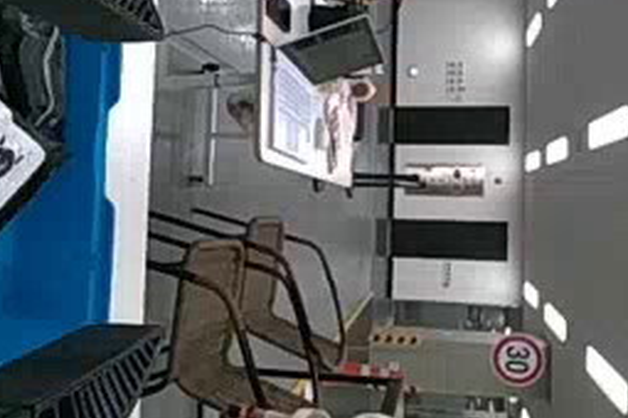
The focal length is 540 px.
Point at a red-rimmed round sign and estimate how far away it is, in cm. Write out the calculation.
Location: (518, 357)
Endpoints: (493, 361), (545, 361)
Size in pixels = 545 - 493 = 52 px
True size: about 44.8 cm
Distance from the camera = focal length * true size / size in pixels = 540 * 44.8 / 52 = 465.2 cm
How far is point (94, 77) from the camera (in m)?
0.440
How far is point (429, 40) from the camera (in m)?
8.044
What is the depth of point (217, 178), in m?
2.708
